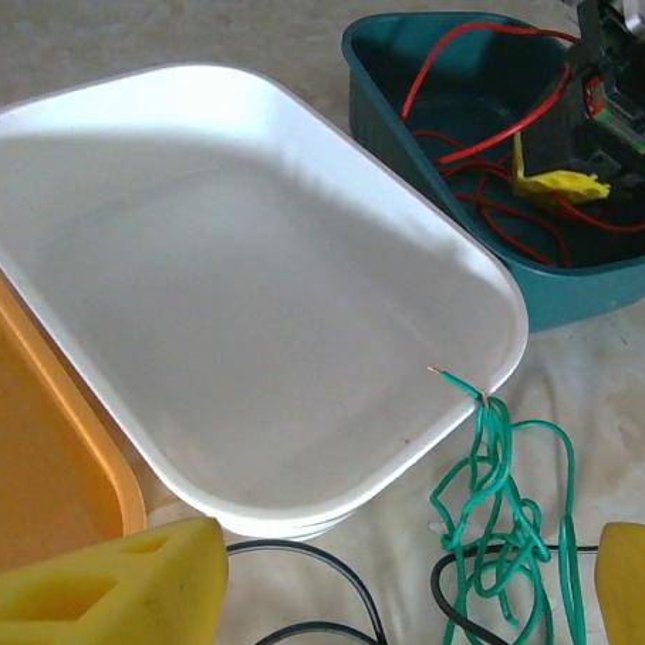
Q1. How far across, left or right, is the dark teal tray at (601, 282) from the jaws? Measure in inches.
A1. right by 3.6

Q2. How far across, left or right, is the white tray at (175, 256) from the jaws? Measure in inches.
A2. left by 4.9

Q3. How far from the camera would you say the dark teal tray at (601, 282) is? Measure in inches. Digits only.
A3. 10.6

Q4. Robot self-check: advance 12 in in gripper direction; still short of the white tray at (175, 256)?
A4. No

